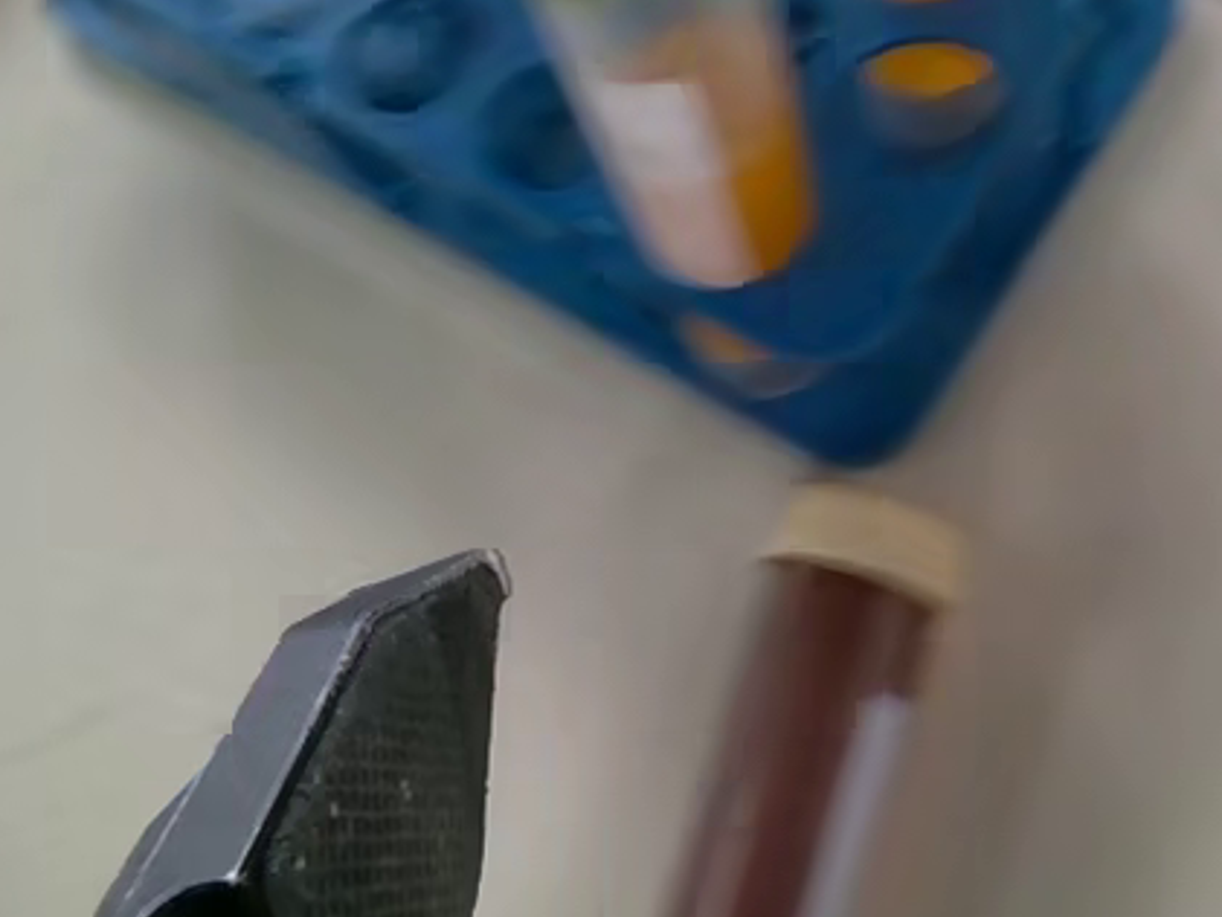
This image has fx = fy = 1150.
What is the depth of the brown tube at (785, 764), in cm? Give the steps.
Real size ≈ 2.9 cm
Edges: (717, 744), (887, 794)
Size in pixels = sqrt((887 - 717)^2 + (794 - 744)^2) = 177 px
Distance from the camera = focal length * real size / size in pixels = 1150 * 2.9 / 177 = 18.8 cm
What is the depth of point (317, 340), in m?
0.234
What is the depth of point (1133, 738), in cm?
19.0
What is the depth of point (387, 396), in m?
0.229
